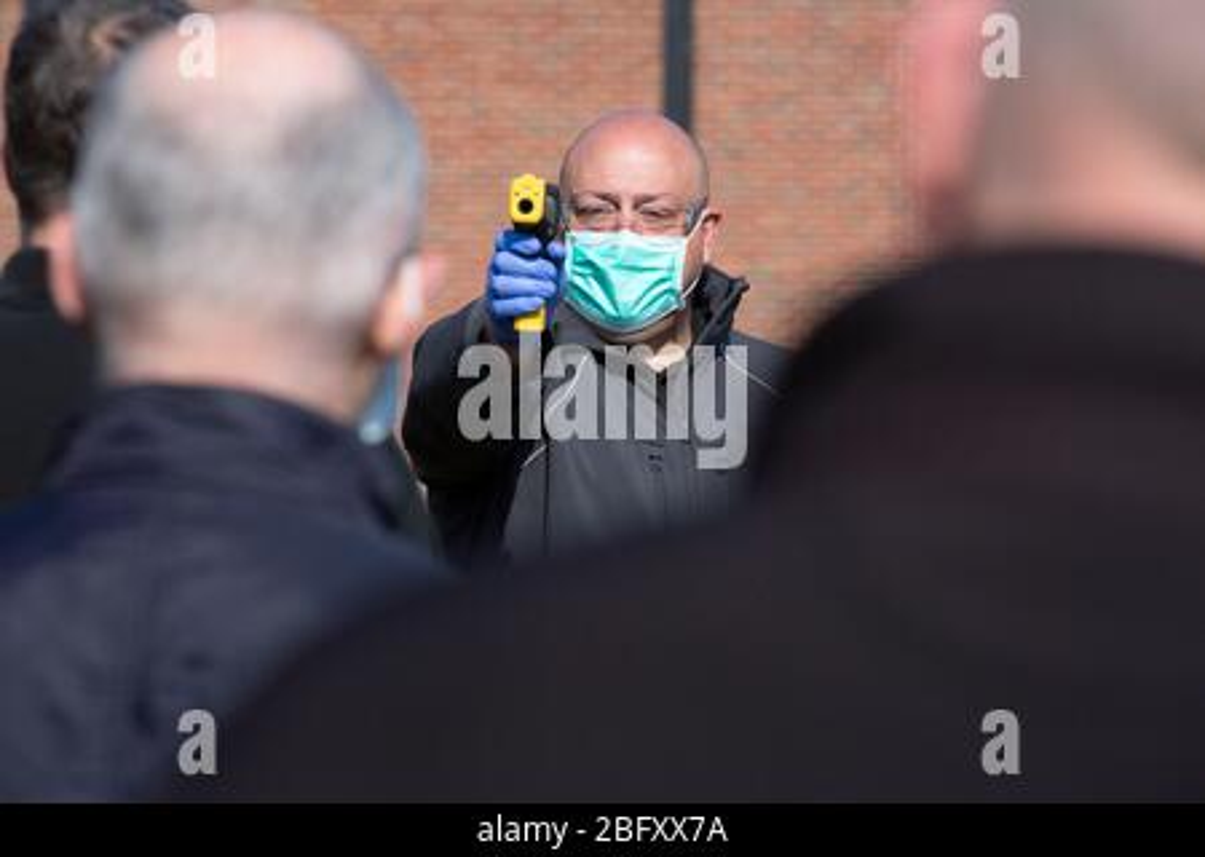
### Determine whether the surgical face mask seen at x=625, y=277 is narrower than 0.057 m. Reply YES or NO.
NO

### The blue latex glove seen at x=520, y=279 is how far from the surgical face mask seen at x=625, y=277? I need it in metres. No need to be exact. Tell me briefly.
0.4 m

### In this picture, how far from the camera is the bald man seen at x=598, y=362? I need it in metres. No need to be exact. Tell me briefly.
It's about 3.7 m away.

